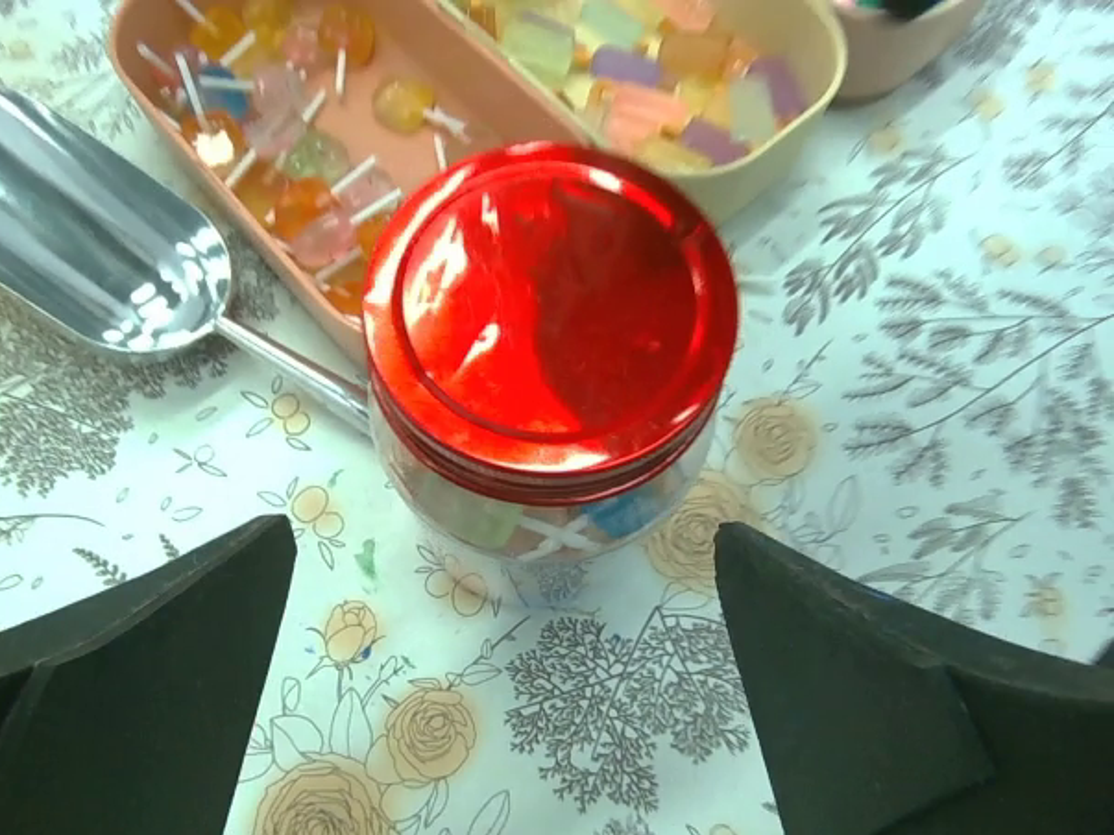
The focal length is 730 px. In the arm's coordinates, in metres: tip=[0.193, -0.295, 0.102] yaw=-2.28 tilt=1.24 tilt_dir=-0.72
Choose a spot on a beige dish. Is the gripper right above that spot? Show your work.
Beige dish: pixel (889, 50)
Spot straight below the gripper: (501, 537)
Offset right in the picture ≈ 0.140 m
Offset up in the picture ≈ 0.194 m
Picture right, in the arm's axes = (cos(yaw), sin(yaw)) = (cos(-2.28), sin(-2.28)) = (-0.651, -0.759)
Picture up, in the arm's axes = (-sin(yaw), cos(yaw)) = (0.759, -0.651)
Move = offset right × picture right + offset up × picture up = 0.140 × (-0.651, -0.759) + 0.194 × (0.759, -0.651) = (0.056, -0.233) m
Goal = tip + move = (0.193, -0.295) + (0.056, -0.233) = (0.249, -0.528) m
Distance to move = √(0.056² + (-0.233)²) = 0.240 m
Lined up (within 0.02 m)? 0.240 ≥ 0.02, so no
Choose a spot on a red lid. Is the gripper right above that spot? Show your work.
Red lid: pixel (549, 305)
Spot straight below the gripper: (501, 537)
Offset right in the picture ≈ 0.007 m
Offset up in the picture ≈ 0.029 m
Picture right, in the arm's axes = (cos(yaw), sin(yaw)) = (cos(-2.28), sin(-2.28)) = (-0.651, -0.759)
Picture up, in the arm's axes = (-sin(yaw), cos(yaw)) = (0.759, -0.651)
Move = offset right × picture right + offset up × picture up = 0.007 × (-0.651, -0.759) + 0.029 × (0.759, -0.651) = (0.017, -0.024) m
Goal = tip + move = (0.193, -0.295) + (0.017, -0.024) = (0.210, -0.319) m
Distance to move = √(0.017² + (-0.024)²) = 0.029 m
Lined up (within 0.02 m)? 0.029 ≥ 0.02, so no
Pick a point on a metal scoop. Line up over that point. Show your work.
Metal scoop: pixel (39, 207)
Spot straight below the gripper: (501, 537)
Offset right in the picture ≈ -0.148 m
Offset up in the picture ≈ 0.118 m
Picture right, in the arm's axes = (cos(yaw), sin(yaw)) = (cos(-2.28), sin(-2.28)) = (-0.651, -0.759)
Picture up, in the arm's axes = (-sin(yaw), cos(yaw)) = (0.759, -0.651)
Move = offset right × picture right + offset up × picture up = -0.148 × (-0.651, -0.759) + 0.118 × (0.759, -0.651) = (0.186, 0.036) m
Goal = tip + move = (0.193, -0.295) + (0.186, 0.036) = (0.379, -0.259) m
Distance to move = √(0.186² + 0.036²) = 0.189 m
Lined up before the move (within 0.02 m)? 0.189 ≥ 0.02, so no
